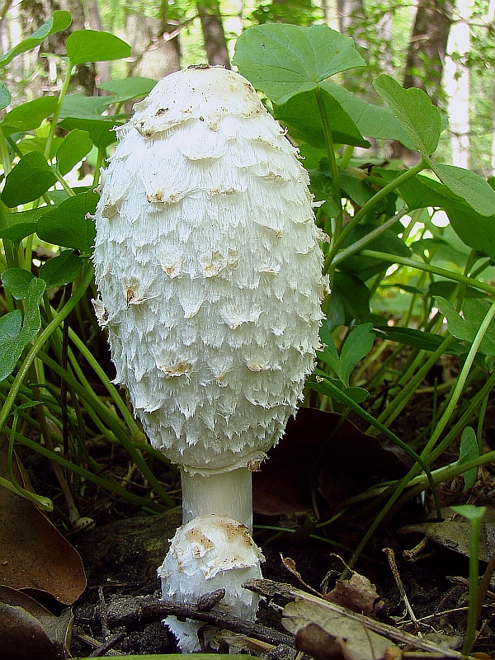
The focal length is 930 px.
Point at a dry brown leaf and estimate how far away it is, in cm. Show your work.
Position in the image: (320, 464)
Edge pixels: (252, 485), (381, 445)
Apparent size = √((381 - 252)² + (485 - 445)²) = 135 px
Real size ≈ 4.6 cm
Distance from the camera = focal length · real size / apparent size = 930 · 4.6 / 135 = 31.7 cm
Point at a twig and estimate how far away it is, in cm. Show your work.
Position in the image: (198, 615)
Edge pixels: (110, 612), (292, 637)
Apparent size = √((292 - 110)² + (637 - 612)²) = 184 px
Real size ≈ 4.7 cm
Distance from the camera = focal length · real size / apparent size = 930 · 4.7 / 184 = 23.8 cm
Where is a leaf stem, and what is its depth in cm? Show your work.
Position in the image: (369, 208)
Edge pixels: (324, 270), (421, 161)
Apparent size = √((421 - 324)² + (270 - 161)²) = 146 px
Real size ≈ 4.4 cm
Distance from the camera = focal length · real size / apparent size = 930 · 4.4 / 146 = 28.0 cm
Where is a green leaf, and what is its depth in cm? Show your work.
Position in the image: (293, 58)
Edge pixels: (233, 61), (357, 54)
Apparent size = √((357 - 233)² + (61 - 54)²) = 124 px
Real size ≈ 3.9 cm
Distance from the camera = focal length · real size / apparent size = 930 · 3.9 / 124 = 29.2 cm
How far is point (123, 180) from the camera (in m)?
0.251
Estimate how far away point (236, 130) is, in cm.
25.0
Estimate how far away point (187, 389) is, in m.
0.253
